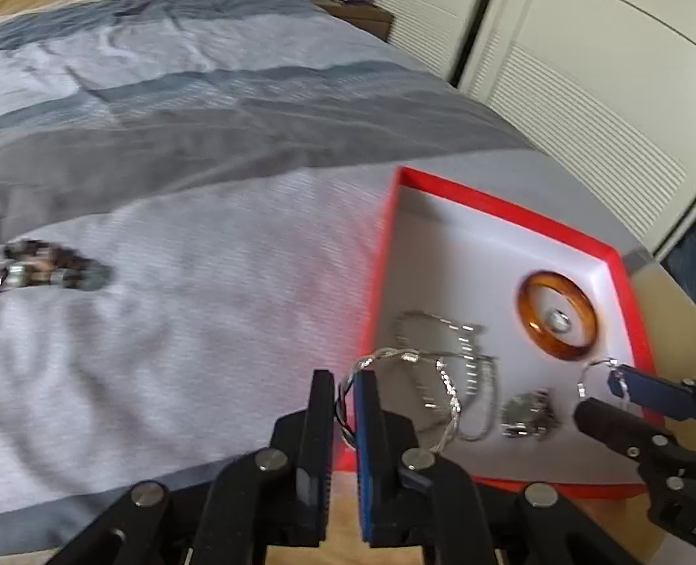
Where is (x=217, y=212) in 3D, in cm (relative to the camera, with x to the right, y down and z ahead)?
(-8.7, -4.7, 25.7)

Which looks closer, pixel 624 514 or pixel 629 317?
pixel 624 514

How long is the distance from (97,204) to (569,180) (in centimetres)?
50.2

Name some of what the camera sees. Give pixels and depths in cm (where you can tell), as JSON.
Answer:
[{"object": "beaded bracelet", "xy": [51, 272]}, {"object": "amber bangle", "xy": [556, 314]}, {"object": "twisted silver hoop earring", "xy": [405, 356]}, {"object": "red box", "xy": [481, 203], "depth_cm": 28.5}]

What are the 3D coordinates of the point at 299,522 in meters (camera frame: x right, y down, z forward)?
(-0.009, 0.047, 0.068)

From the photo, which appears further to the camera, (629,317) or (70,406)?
(629,317)

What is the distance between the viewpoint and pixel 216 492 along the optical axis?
0.223 feet

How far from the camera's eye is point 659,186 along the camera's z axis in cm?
78.5

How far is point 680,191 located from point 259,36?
102.5 centimetres

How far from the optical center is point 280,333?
0.212m

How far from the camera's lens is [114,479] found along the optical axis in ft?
0.463

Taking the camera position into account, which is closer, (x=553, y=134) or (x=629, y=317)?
(x=629, y=317)

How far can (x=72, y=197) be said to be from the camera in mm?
238

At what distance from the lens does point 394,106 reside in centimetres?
45.1

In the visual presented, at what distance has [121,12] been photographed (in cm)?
59.6

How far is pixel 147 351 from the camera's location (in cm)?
18.5

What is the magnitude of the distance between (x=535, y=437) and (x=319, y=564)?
14.2 centimetres

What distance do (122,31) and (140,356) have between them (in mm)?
643
